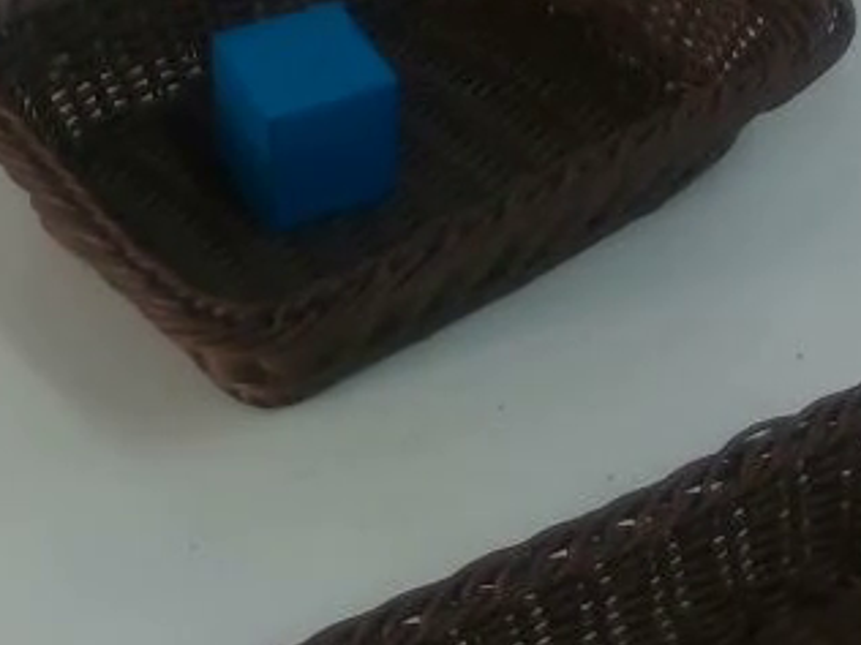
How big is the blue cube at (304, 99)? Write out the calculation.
Physical span ≈ 6.9 cm
Endpoints: (283, 18), (334, 213)
Apparent span = √((334 - 283)² + (213 - 18)²) = 202 px
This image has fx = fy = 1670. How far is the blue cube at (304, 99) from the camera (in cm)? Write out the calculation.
Distance from the camera = focal length · physical span / apparent span = 1670 · 6.9 / 202 = 57.0 cm
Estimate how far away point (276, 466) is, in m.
0.554
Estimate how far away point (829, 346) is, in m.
0.593
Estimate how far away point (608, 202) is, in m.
0.588
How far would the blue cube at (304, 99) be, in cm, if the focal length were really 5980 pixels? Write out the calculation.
Distance from the camera = focal length · physical span / apparent span = 5980 · 6.9 / 202 = 204.3 cm
